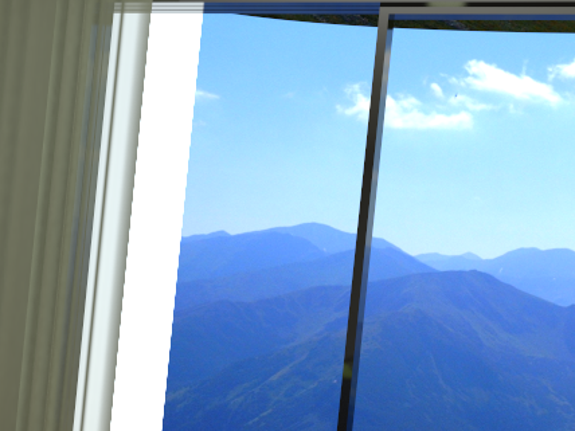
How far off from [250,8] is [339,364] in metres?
6.29

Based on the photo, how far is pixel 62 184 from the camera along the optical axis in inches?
220

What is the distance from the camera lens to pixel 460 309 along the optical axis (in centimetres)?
1126

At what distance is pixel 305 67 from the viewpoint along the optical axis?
456 inches

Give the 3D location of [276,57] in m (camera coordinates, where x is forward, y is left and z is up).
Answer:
(11.54, 0.12, 1.51)

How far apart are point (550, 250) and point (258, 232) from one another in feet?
8.75

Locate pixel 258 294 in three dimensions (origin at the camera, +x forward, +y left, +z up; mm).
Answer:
(11424, 277, -760)

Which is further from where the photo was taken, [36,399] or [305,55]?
[305,55]

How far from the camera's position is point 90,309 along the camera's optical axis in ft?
18.0

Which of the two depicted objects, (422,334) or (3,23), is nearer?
(3,23)

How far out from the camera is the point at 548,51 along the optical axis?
1126 cm

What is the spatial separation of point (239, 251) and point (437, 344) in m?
2.04

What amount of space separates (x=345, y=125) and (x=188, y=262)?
6.51ft

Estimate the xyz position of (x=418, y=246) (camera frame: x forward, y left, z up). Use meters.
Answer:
(11.38, -1.22, -0.30)

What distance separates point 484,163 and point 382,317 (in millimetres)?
1707

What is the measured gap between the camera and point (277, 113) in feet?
37.8

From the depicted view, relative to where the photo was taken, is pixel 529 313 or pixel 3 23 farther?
pixel 529 313

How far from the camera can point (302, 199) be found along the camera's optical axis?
11.5 meters

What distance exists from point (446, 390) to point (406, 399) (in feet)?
1.25

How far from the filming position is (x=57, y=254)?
557 cm

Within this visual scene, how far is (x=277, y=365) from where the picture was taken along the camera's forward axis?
1141 cm
